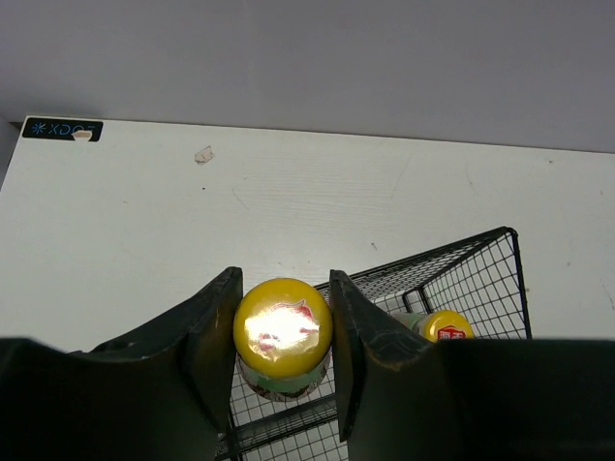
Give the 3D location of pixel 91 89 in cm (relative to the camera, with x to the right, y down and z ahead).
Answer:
(-28.4, -18.5, 49.0)

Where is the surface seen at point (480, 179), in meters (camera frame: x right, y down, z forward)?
(0.249, -0.073, 0.549)

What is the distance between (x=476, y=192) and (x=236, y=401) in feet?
1.381

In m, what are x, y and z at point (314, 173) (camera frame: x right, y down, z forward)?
(0.009, -0.080, 0.536)

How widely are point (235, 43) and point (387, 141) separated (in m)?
0.257

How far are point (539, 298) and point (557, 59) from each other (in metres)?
0.287

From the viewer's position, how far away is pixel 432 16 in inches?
14.88

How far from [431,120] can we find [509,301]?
0.857 ft

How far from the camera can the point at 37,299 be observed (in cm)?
45.4

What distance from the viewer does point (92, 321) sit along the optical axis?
44.9cm

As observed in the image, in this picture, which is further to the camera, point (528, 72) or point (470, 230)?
point (470, 230)

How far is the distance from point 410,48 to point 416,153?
0.174m

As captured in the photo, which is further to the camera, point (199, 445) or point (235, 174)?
point (235, 174)

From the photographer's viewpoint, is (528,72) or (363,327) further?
(528,72)

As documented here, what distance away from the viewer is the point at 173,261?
0.480 metres

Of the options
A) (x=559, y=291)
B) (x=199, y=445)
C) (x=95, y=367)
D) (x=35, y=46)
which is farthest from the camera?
(x=559, y=291)

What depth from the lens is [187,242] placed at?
0.490 metres

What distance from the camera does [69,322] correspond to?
44.7cm

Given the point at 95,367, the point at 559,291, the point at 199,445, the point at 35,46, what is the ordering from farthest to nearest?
1. the point at 559,291
2. the point at 35,46
3. the point at 199,445
4. the point at 95,367

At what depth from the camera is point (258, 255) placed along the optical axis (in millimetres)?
490

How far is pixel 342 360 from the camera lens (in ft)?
0.307

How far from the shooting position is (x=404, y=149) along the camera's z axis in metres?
0.559

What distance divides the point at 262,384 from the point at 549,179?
582mm
